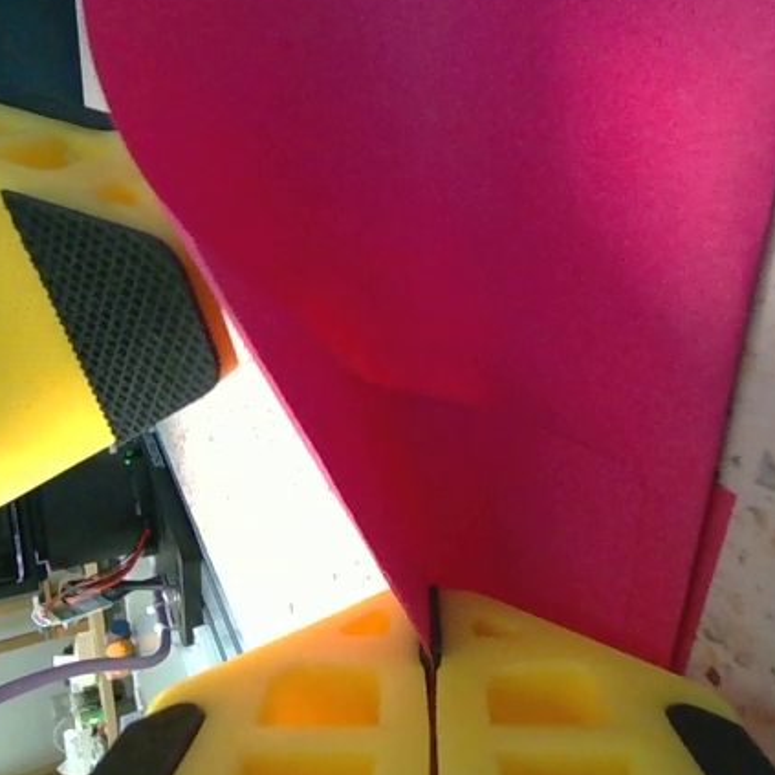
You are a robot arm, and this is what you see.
- Depth estimate for the paper at x=475, y=189, please. Report lengths in cm.
- The paper at x=475, y=189 sits about 9 cm away.
- Up or down in the image to point at the paper at x=475, y=189?
- Up from the camera's view.
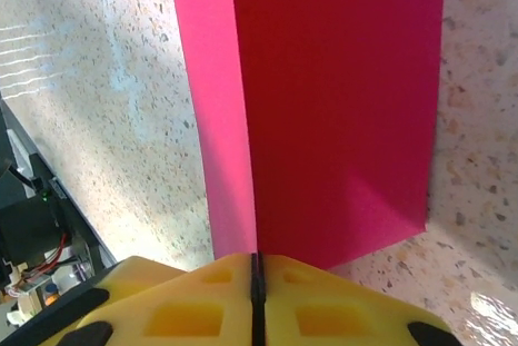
- Depth estimate for the paper at x=338, y=42, please. Report lengths in cm.
- The paper at x=338, y=42 sits about 8 cm away.
- Up or down in the image to point at the paper at x=338, y=42?
- Up from the camera's view.
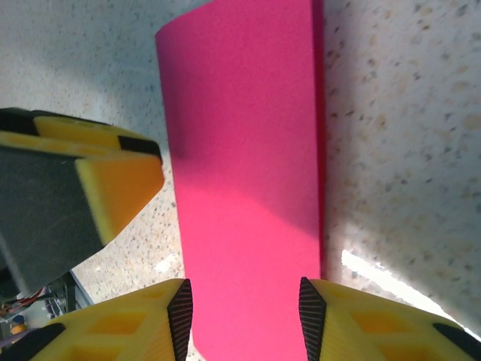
- Depth estimate for the paper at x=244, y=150, please. Report lengths in cm.
- The paper sits about 13 cm away.
- Up or down in the image to point at the paper?
- Up from the camera's view.
